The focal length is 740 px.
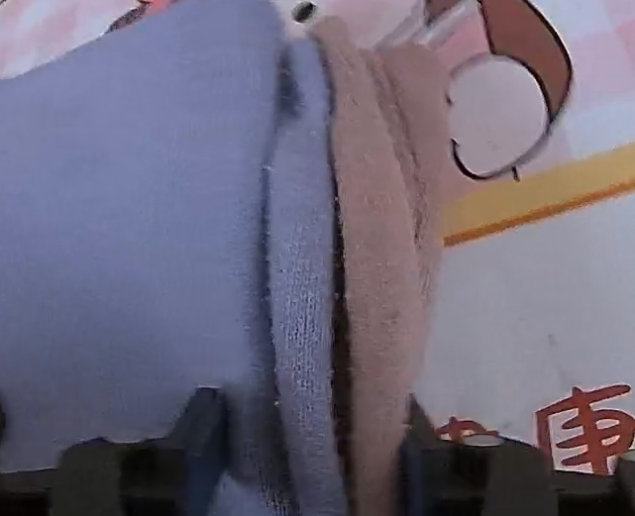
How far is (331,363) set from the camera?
0.418ft

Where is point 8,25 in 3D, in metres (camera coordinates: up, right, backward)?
(0.141, -0.187, -0.406)

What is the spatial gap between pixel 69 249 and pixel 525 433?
0.115 metres

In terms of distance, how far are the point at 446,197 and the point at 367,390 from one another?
0.327ft

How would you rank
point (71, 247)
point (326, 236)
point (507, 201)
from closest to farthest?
point (326, 236), point (71, 247), point (507, 201)

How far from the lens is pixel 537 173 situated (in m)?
0.201

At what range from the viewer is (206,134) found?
160 mm

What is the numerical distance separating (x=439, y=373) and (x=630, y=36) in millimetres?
119

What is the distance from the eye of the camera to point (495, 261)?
0.195 metres

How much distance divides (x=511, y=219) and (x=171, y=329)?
0.334ft

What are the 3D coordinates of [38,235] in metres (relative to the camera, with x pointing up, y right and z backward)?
(0.005, -0.067, -0.169)

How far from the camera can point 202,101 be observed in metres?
0.166

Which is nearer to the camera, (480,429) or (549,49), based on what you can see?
(480,429)

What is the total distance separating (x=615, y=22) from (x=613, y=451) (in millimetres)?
133

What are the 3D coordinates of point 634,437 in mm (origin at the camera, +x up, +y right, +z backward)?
(-42, 73, -157)

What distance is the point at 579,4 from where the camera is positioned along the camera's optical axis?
22.2 cm

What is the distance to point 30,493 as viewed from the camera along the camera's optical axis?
82 mm

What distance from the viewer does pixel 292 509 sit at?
121 millimetres

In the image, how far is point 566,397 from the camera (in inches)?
6.65

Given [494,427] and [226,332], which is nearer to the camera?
[226,332]

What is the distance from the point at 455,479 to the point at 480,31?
179mm

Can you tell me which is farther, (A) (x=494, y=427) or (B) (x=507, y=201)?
(B) (x=507, y=201)

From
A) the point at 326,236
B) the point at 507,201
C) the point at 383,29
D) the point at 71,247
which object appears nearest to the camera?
the point at 326,236
